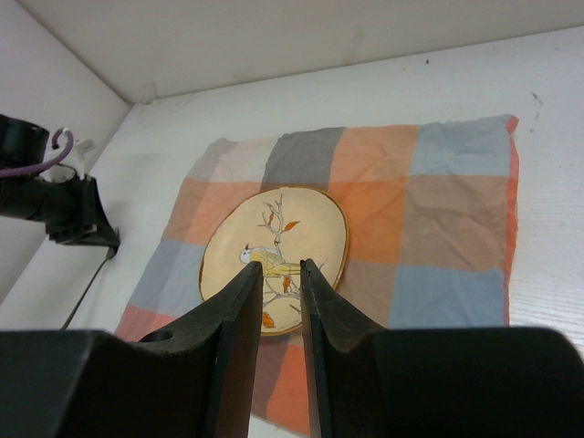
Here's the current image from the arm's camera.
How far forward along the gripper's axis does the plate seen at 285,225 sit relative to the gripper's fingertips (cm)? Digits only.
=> 21.1
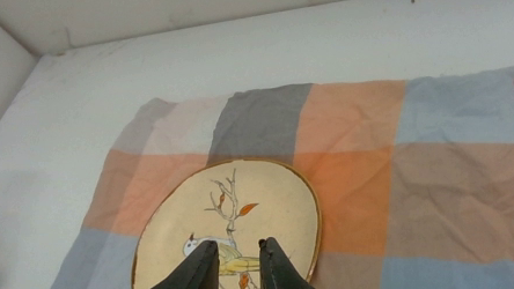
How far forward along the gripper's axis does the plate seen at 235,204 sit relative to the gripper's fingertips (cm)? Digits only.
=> 20.9
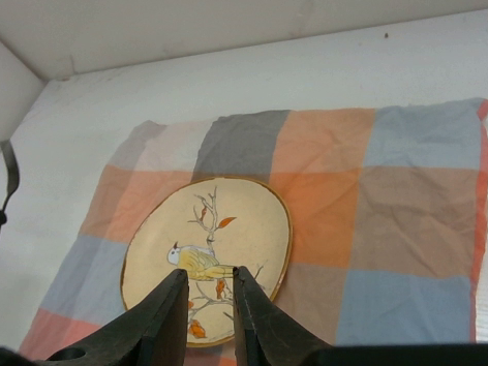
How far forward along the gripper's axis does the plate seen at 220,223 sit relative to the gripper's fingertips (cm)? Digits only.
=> 21.1
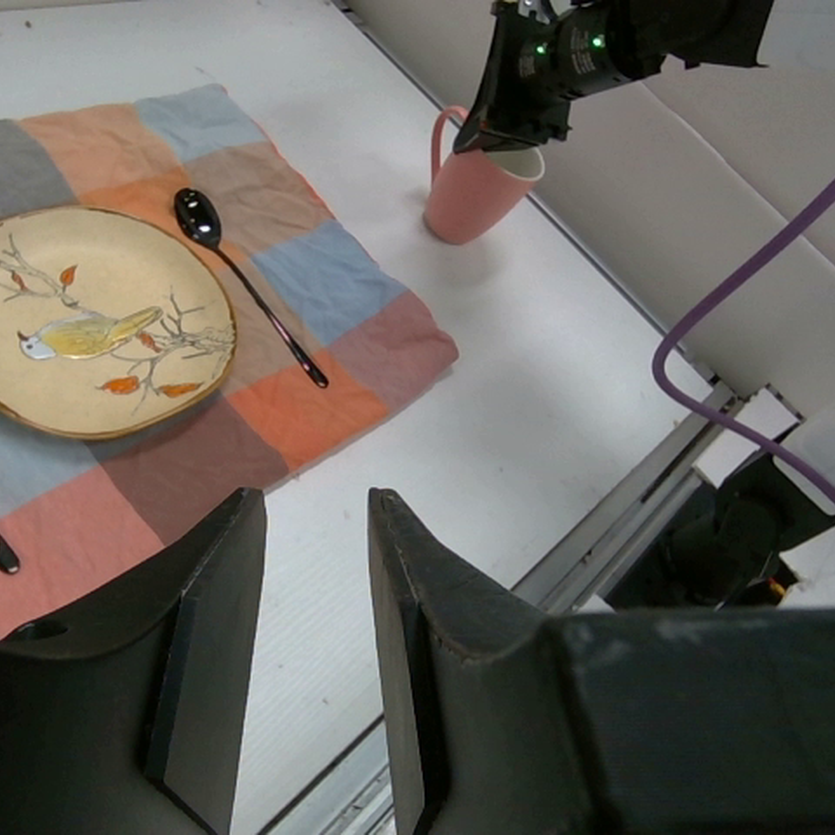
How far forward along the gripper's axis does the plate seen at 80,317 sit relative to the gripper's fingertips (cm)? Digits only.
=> 28.3
